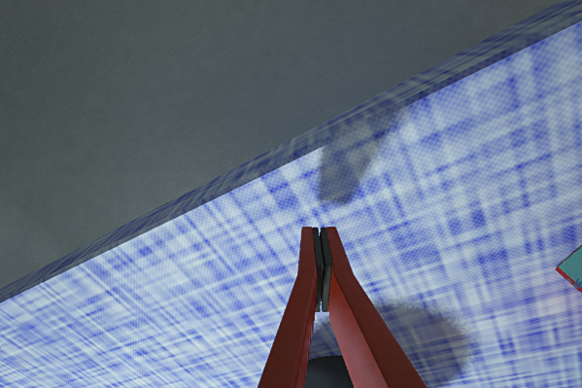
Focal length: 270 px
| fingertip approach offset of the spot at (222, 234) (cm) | 2.1 |
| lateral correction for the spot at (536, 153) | right |
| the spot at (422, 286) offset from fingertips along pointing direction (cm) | 1.5 |
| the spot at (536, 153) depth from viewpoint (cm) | 10.1 |
